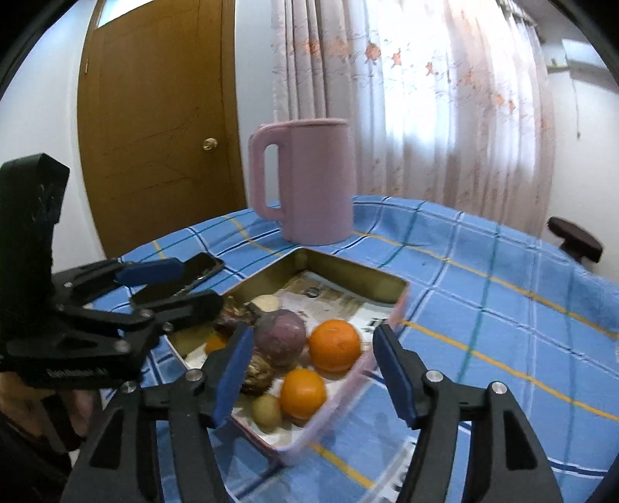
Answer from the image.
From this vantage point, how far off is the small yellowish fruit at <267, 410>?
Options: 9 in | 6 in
6 in
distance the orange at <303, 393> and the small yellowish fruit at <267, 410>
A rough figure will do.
1 in.
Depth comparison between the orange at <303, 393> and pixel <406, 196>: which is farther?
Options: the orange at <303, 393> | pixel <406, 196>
pixel <406, 196>
